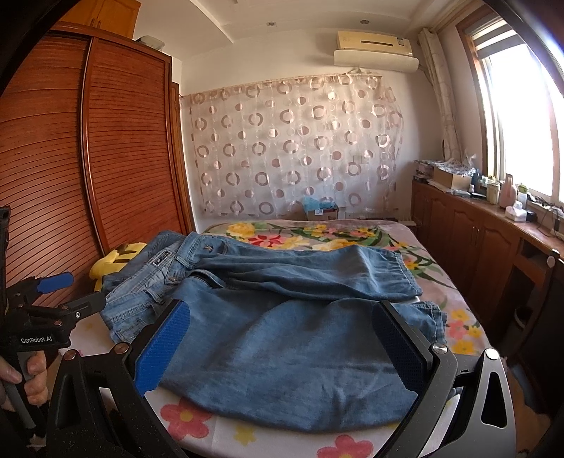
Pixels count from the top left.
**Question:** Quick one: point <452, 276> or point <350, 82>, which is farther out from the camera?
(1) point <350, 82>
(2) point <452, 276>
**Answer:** 1

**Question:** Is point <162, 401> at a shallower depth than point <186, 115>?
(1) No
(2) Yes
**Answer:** 2

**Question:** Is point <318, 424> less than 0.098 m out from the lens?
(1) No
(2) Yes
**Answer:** 1

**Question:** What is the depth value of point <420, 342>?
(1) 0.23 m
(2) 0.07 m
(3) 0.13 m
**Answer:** 2

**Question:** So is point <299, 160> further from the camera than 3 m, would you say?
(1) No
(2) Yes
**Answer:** 1

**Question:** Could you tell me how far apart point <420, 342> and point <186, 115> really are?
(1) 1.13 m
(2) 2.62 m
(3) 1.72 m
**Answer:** 2

